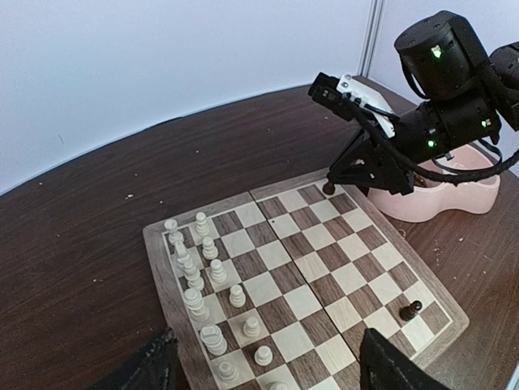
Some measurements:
The fingertips would come level with the dark pawn seen at (408, 313) after a forward move of 10.6 centimeters.
Distance from the fingertips to the board seen at (325, 271): 19.6 centimeters.
Measured at the fingertips, my distance to the pink bowl seen at (474, 198) is 44.7 centimeters.
With respect to the gripper tips, the lateral displacement of the dark pawn seen at (408, 313) is 14.0 centimeters right.
